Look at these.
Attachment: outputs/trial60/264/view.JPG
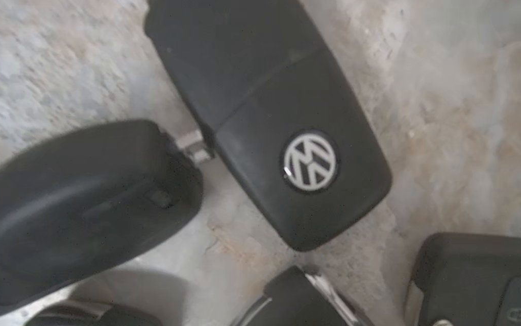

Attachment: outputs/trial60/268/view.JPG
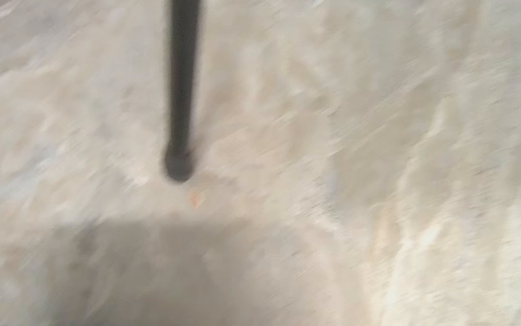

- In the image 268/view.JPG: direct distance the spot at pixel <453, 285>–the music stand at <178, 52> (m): 0.193
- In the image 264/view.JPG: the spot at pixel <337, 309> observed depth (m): 0.082
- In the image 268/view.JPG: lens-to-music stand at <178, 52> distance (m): 0.165
